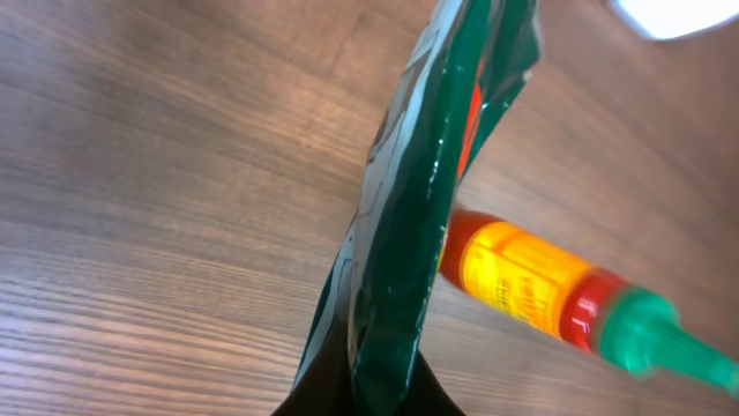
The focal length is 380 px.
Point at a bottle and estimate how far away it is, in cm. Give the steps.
Position in the image: (573, 299)
Endpoints: (575, 344), (610, 271)
Size in pixels = √((610 − 575)² + (344 − 271)²) = 81 px
Actual size ≈ 4.3 cm
Depth = focal length × actual size / size in pixels = 380 × 4.3 / 81 = 20.2 cm
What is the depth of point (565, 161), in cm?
34.1
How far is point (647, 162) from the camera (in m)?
0.39
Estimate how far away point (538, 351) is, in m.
0.39
